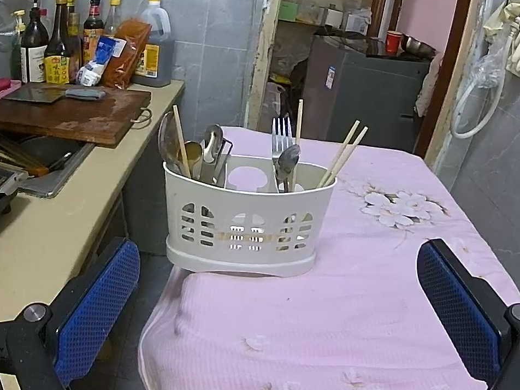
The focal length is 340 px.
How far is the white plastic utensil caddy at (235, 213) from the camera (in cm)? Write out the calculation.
Actual size ≈ 17.4 cm
Edge pixels: (167, 210), (323, 219)
Apparent size = sqrt((323 - 167)^2 + (219 - 210)^2) = 156 px
Depth = focal length * actual size / apparent size = 340 * 17.4 / 156 = 37.9 cm
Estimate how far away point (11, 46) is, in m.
0.69
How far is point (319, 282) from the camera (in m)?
0.39
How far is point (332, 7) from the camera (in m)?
2.15
